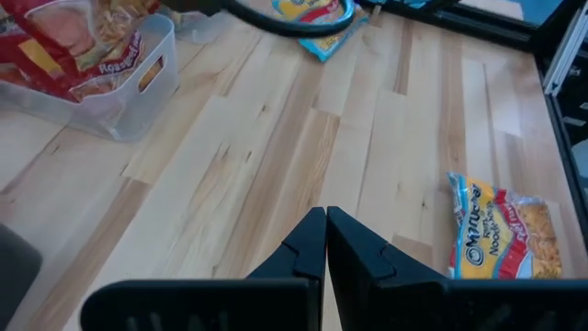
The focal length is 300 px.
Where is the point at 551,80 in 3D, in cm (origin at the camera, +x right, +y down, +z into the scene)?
(43.8, -15.0, 50.5)

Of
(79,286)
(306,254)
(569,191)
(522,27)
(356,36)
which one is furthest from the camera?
(522,27)

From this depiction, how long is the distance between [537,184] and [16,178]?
0.617 meters

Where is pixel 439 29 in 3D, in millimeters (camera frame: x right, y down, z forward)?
(275, -266, 568)

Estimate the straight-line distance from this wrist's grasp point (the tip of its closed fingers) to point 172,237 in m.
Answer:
0.233

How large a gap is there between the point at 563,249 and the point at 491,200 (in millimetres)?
111

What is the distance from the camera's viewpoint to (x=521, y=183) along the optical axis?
15.38 inches

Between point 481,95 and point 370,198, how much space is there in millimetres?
293

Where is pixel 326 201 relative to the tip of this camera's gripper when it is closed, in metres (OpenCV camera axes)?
(0.024, 0.019, 0.229)

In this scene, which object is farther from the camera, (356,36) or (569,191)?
(356,36)

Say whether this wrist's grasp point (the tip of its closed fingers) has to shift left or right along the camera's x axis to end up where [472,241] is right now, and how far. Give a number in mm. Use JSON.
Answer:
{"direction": "right", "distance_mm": 171}

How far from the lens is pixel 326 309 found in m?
0.278

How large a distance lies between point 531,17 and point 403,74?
386 mm

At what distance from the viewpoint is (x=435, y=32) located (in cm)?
56.1

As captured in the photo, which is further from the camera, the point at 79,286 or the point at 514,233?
the point at 514,233

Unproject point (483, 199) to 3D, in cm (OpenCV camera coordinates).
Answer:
(20.8, 3.6, 32.9)

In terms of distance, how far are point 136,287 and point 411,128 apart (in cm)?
42.9

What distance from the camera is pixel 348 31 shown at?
50.0cm

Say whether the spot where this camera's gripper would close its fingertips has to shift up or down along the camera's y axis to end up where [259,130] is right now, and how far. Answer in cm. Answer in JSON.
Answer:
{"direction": "up", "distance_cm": 6.7}

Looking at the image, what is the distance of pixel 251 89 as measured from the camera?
0.416 metres

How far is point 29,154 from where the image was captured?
1.051 feet

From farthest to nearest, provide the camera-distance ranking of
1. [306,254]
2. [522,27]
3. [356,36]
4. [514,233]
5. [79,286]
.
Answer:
[522,27], [356,36], [514,233], [79,286], [306,254]

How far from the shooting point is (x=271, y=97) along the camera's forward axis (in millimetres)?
414

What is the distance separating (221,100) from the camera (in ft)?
1.308

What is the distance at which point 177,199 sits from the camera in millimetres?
315

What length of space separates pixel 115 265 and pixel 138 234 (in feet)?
0.106

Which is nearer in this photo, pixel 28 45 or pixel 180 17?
pixel 28 45
